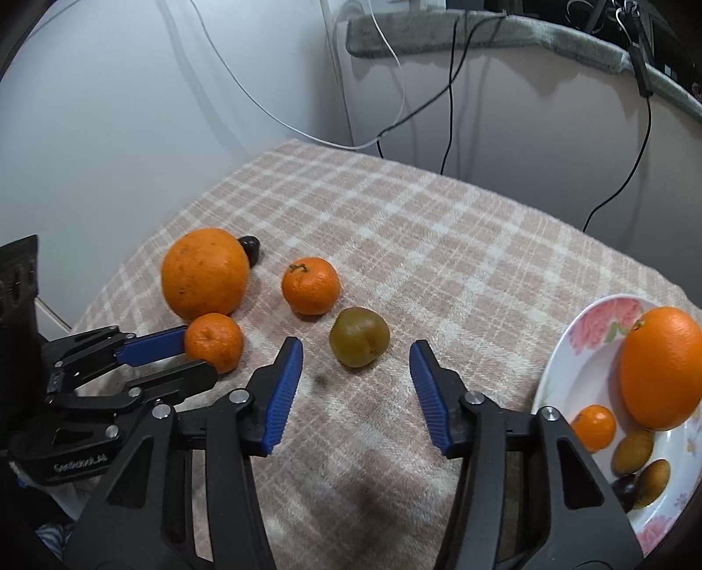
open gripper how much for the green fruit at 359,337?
approx. 3.1 centimetres
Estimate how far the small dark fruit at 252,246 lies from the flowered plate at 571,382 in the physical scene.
approx. 24.2 centimetres
